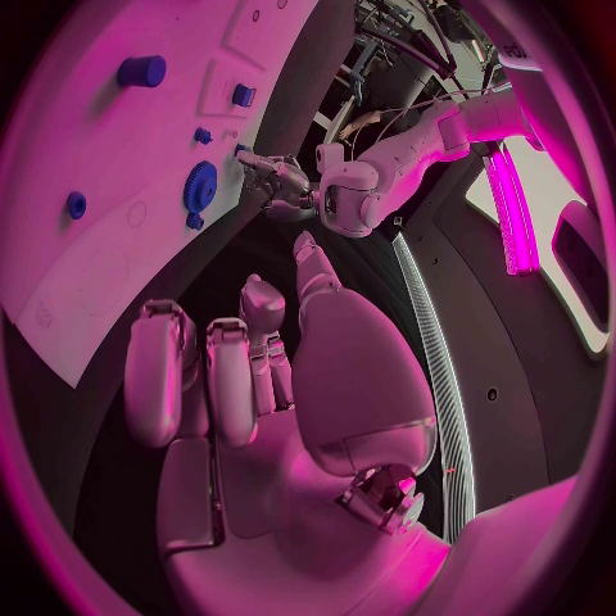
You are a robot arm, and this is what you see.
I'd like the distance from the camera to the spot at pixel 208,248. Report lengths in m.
0.338 meters
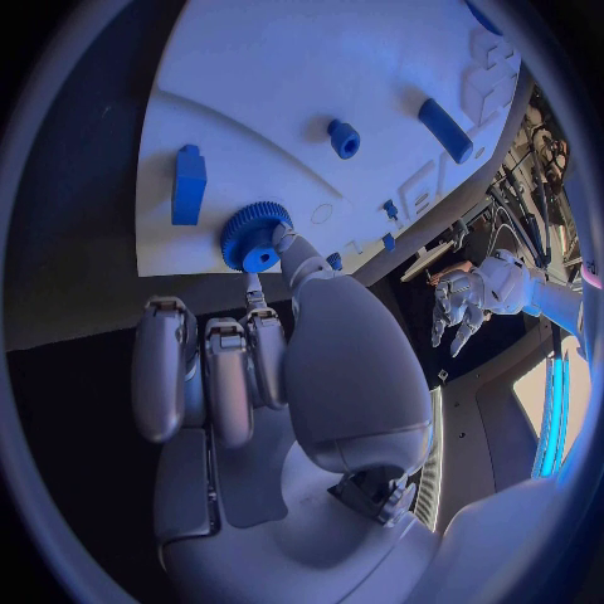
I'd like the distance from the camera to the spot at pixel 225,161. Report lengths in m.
0.072 meters
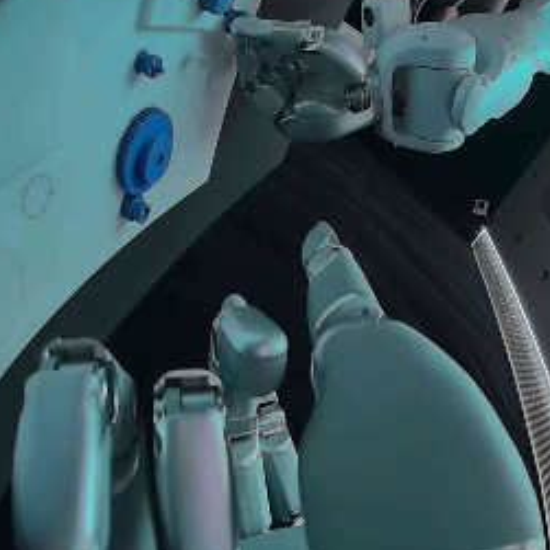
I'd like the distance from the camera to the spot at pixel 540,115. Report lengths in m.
2.048 meters
